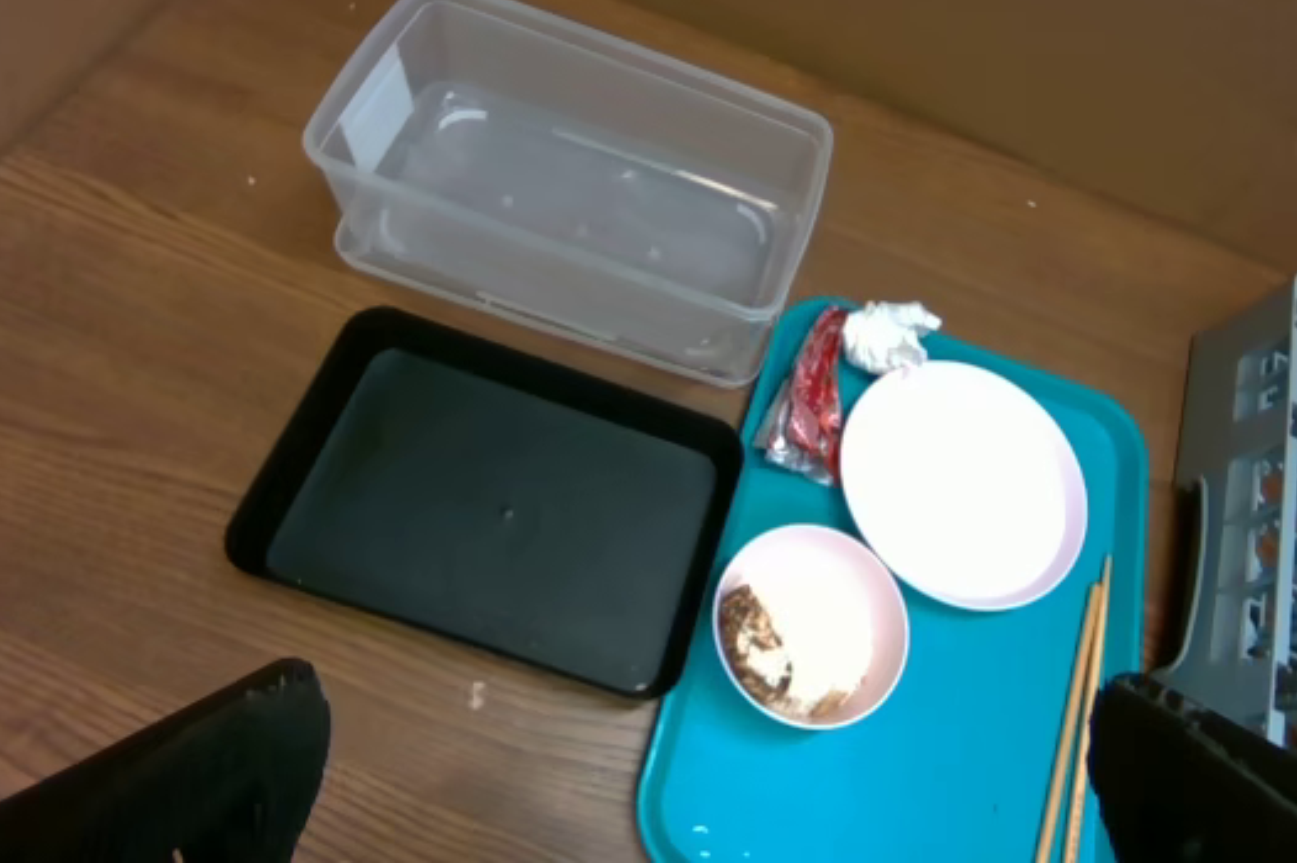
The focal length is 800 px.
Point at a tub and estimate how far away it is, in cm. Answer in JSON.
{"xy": [568, 173], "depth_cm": 63.3}
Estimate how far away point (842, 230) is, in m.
0.666
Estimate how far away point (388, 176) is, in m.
0.589
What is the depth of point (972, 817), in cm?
49.2
